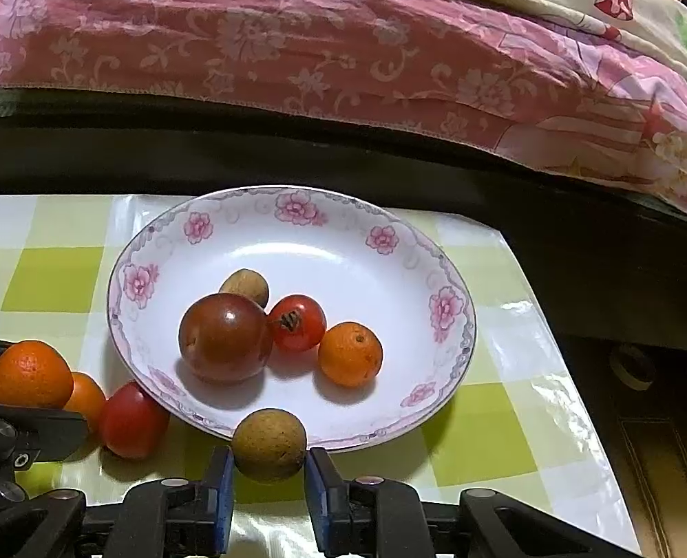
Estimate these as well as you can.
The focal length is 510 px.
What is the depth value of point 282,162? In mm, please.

Depth: 339 mm.

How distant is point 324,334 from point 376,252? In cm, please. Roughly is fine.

About 8 cm.

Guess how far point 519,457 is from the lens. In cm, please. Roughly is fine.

Depth: 23 cm.

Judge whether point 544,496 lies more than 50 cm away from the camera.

No

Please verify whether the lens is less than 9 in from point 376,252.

No

